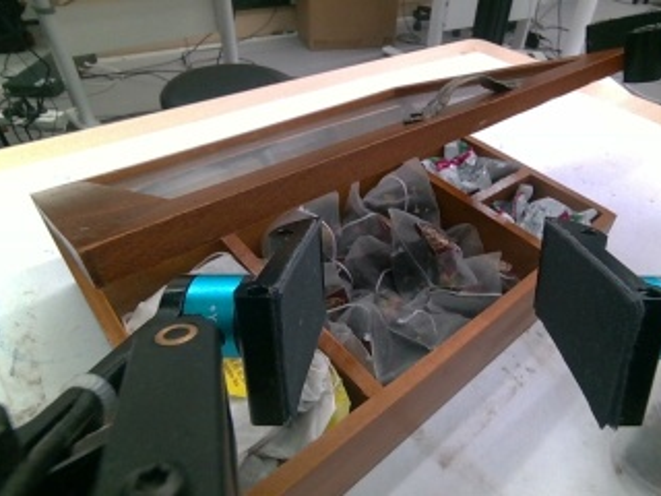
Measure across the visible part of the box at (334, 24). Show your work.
True size: about 56.7 cm
Edges: (298, 24), (395, 24)
Size in the image = 395 - 298 = 97 px
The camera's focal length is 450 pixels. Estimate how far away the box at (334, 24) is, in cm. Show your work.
Distance from the camera = focal length * true size / size in the image = 450 * 56.7 / 97 = 263.0 cm
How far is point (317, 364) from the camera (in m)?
0.177
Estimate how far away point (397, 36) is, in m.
2.797
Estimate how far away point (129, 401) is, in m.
0.055
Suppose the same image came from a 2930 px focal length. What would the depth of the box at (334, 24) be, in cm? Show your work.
Distance from the camera = focal length * true size / size in the image = 2930 * 56.7 / 97 = 1712.7 cm
